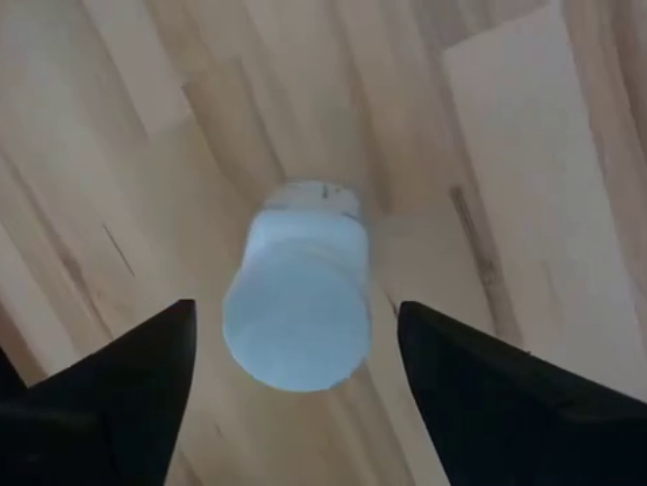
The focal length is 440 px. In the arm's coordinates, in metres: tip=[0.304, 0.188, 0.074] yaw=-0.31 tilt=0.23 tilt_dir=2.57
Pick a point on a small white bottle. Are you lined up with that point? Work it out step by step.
Small white bottle: pixel (298, 304)
Going straight down, the gripper lands at: (312, 306)
Gap right in the picture ≈ -0.004 m
Gap up in the picture ≈ 0.000 m
Picture right, in the arm's axes = (cos(yaw), sin(yaw)) = (cos(-0.31), sin(-0.31)) = (0.952, -0.305)
Picture up, in the arm's axes = (-sin(yaw), cos(yaw)) = (0.305, 0.952)
Move = gap right × picture right + gap up × picture up = -0.004 × (0.952, -0.305) + 0.000 × (0.305, 0.952) = (-0.004, 0.001) m
New position = tip + move = (0.304, 0.188) + (-0.004, 0.001) = (0.300, 0.189) m
Distance to move = √((-0.004)² + 0.001²) = 0.004 m
Lined up (within 0.02 m)? 0.004 < 0.02, so yes
